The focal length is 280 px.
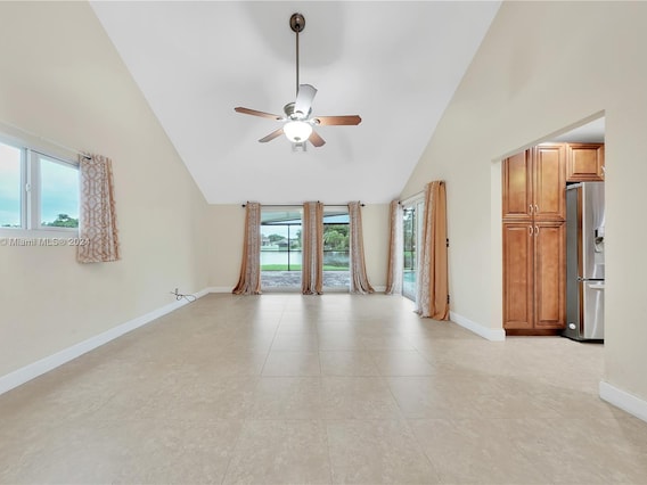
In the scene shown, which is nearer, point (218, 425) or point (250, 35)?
point (218, 425)

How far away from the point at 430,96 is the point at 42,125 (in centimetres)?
432

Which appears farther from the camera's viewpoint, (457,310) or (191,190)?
(191,190)

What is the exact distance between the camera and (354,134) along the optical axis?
4548 mm

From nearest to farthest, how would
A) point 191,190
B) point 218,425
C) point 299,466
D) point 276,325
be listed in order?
point 299,466 < point 218,425 < point 276,325 < point 191,190

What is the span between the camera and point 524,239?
349 centimetres

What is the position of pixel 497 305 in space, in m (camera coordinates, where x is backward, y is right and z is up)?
(-3.28, 1.95, -0.72)

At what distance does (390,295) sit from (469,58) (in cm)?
431

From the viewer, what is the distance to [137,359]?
8.55ft

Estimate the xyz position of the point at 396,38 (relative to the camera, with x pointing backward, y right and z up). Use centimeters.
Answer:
(-315, 80, 227)

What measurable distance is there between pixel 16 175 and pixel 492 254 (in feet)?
15.3

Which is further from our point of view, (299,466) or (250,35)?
(250,35)

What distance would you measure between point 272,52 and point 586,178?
13.0ft

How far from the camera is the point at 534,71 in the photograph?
2.61 metres

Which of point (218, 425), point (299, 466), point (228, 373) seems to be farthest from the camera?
point (228, 373)

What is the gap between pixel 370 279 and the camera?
6.55 metres

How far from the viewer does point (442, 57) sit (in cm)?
340

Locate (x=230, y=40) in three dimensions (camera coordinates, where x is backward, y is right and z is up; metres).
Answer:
(-3.10, -1.06, 2.28)

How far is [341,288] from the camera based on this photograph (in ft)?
21.5

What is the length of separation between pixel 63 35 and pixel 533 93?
4.35 m

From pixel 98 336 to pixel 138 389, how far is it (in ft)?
4.43

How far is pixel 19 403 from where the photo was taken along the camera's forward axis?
72.3 inches

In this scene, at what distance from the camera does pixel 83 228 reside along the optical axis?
271 cm
